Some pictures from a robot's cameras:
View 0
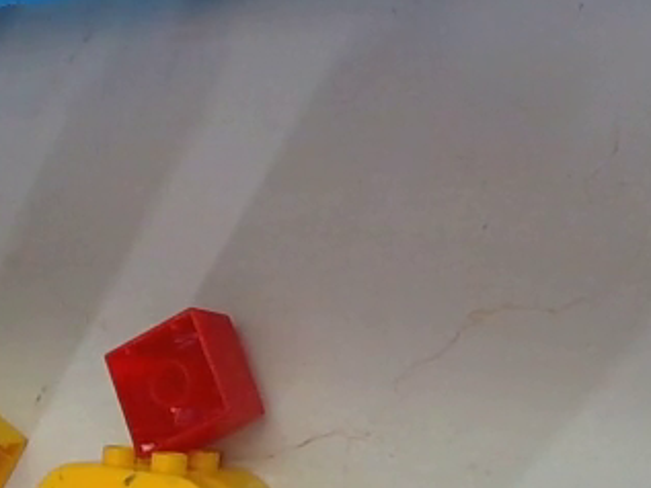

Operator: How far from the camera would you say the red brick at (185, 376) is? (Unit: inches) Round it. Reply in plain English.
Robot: The distance from the camera to the red brick at (185, 376) is 9 in.
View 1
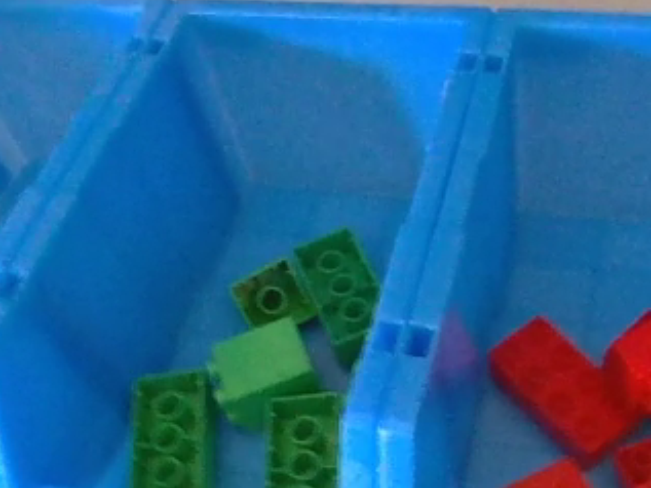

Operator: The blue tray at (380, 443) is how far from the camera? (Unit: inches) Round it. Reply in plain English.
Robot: Seen from the camera, the blue tray at (380, 443) lies at a depth of 9 in.
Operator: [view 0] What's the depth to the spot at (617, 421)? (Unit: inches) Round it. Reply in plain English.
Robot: The photo places the spot at (617, 421) at a depth of 8 in.
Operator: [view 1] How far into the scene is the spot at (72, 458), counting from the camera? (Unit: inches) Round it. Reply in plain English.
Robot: From where the picture was taken, the spot at (72, 458) is about 13 in away.
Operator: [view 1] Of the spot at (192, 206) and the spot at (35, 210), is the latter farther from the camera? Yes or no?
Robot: No.
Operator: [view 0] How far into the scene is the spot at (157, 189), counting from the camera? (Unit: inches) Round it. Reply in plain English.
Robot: The camera is separated from the spot at (157, 189) by 10 in.
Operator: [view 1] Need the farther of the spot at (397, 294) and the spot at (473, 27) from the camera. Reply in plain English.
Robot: Of the pair the spot at (397, 294) and the spot at (473, 27), the one farther out is the spot at (473, 27).
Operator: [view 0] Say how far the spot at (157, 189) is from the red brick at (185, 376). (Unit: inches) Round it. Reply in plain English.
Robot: The actual distance between the spot at (157, 189) and the red brick at (185, 376) is close to 3 in.
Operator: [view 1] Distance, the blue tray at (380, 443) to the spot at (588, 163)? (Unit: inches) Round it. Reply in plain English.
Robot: The Euclidean distance from the blue tray at (380, 443) to the spot at (588, 163) measures 8 in.
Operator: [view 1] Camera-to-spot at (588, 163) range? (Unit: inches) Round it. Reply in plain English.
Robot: The spot at (588, 163) is at a depth of 15 in.
